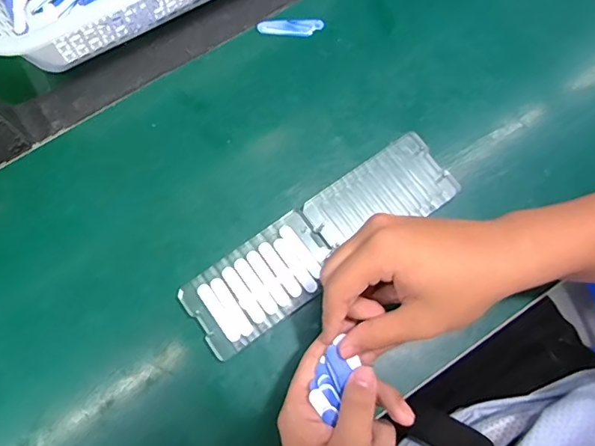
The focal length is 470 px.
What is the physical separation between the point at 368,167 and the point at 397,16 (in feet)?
0.525

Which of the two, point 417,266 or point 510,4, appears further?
point 510,4

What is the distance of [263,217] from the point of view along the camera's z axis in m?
0.405

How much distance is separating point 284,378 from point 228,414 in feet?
0.166

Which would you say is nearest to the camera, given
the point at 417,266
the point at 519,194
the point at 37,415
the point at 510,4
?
the point at 417,266

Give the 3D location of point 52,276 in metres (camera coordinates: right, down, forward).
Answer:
(-0.202, 0.044, 0.381)

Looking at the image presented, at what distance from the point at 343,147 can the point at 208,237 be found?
0.144 m

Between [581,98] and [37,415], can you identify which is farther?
[581,98]

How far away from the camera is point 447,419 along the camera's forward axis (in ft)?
1.455

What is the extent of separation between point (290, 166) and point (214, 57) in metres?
0.128

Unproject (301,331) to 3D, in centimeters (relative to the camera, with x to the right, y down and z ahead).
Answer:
(0.3, 8.6, 37.9)

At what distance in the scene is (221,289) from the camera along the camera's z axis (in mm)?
377

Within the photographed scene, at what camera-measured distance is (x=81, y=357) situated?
370 mm

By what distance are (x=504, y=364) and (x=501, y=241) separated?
0.232 metres

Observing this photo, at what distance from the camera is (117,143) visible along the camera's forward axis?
1.367 feet

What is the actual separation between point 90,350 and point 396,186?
0.289 metres

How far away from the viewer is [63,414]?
0.359m

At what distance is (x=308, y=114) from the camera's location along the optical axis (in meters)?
0.433

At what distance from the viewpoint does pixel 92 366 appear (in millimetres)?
370

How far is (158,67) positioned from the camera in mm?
437

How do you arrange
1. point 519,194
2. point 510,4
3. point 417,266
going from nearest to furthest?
point 417,266, point 519,194, point 510,4

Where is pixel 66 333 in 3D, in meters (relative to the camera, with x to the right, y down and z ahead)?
(-0.186, 0.089, 0.373)

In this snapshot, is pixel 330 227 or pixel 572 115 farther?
pixel 572 115
